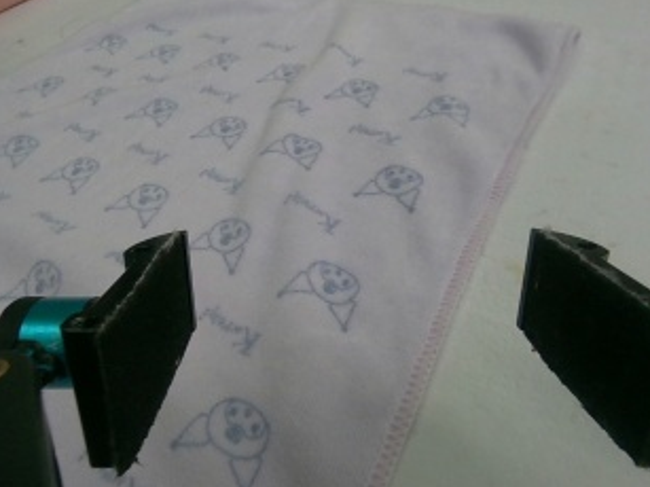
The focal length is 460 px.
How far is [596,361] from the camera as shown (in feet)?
0.261

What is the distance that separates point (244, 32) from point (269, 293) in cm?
23.3

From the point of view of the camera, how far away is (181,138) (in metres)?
0.245

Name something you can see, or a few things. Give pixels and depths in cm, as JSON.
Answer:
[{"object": "towel", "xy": [210, 147], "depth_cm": 23.7}]

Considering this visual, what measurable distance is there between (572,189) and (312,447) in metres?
0.145

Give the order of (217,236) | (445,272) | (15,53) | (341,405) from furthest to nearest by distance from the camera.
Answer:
(15,53), (217,236), (445,272), (341,405)

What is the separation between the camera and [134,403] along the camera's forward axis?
7.5cm

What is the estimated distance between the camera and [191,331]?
0.107m

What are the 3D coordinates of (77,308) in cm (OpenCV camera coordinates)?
(-4.3, 1.1, 7.8)

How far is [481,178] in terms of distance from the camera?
200 millimetres

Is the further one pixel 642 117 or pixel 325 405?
pixel 642 117

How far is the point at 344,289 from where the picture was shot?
169 millimetres

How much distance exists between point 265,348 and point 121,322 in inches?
3.42

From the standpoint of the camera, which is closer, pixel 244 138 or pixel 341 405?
pixel 341 405

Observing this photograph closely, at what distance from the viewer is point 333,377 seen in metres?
0.147

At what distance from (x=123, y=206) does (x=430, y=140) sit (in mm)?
149

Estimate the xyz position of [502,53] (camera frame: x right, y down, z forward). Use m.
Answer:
(0.102, -0.109, 0.266)

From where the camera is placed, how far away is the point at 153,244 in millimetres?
96
